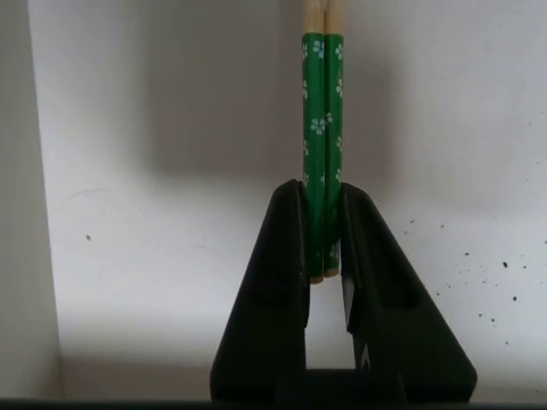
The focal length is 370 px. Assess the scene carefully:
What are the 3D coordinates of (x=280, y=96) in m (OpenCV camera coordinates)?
(0.003, -0.042, 0.142)

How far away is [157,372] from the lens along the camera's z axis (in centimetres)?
18.4

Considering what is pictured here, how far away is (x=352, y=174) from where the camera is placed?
0.15m

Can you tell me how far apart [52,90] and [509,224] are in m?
0.19

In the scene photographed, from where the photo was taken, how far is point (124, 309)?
171 millimetres

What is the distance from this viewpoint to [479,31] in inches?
5.37

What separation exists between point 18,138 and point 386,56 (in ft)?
0.45

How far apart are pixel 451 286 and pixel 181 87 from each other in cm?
14.3

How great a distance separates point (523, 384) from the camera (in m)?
0.18

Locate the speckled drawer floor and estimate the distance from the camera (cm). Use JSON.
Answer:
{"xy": [499, 171], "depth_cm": 15.1}

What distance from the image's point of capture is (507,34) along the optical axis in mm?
136

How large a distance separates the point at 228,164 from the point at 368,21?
7.6 cm

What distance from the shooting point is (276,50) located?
13.8cm

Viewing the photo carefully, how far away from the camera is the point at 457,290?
165mm

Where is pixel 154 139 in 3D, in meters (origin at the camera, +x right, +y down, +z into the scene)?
(-0.046, -0.025, 0.147)
